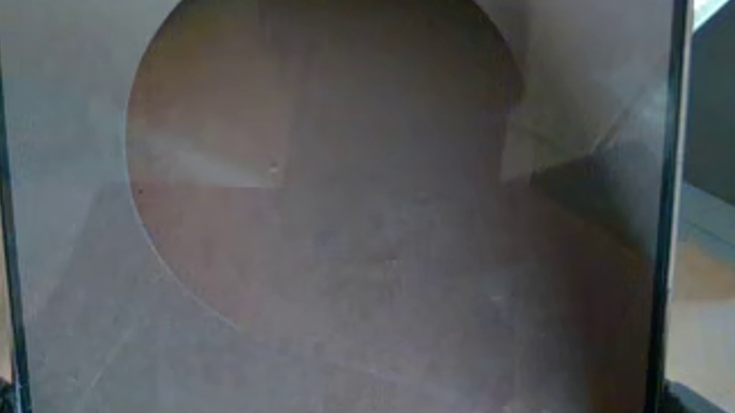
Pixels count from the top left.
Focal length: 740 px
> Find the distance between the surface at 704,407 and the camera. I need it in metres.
0.089 metres
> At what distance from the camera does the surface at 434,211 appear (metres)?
0.085 metres
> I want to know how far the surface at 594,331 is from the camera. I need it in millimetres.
90 millimetres
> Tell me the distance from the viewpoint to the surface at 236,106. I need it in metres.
0.080 metres
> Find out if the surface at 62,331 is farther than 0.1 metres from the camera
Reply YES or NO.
NO
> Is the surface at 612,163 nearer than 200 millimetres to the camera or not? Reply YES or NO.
YES
